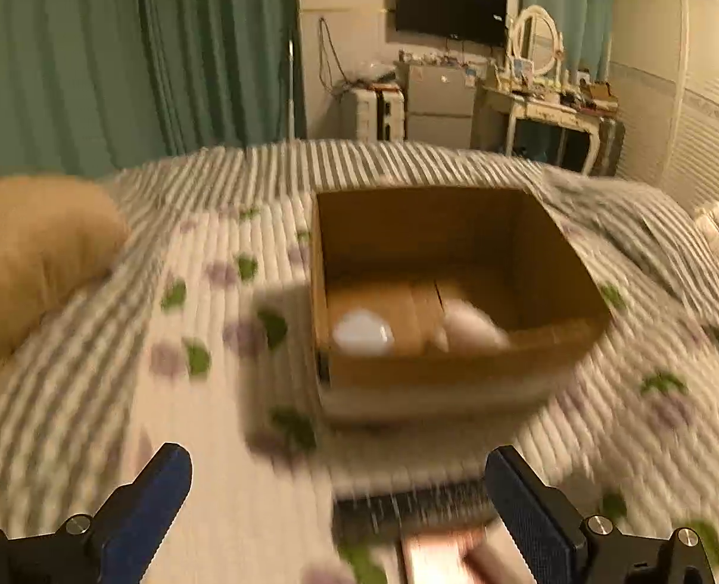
Give the pixel coordinates of an open cardboard box. If something is missing from the image, reply "null".
column 560, row 253
I want to know how far pixel column 447, row 574 is from the camera.
183 millimetres.
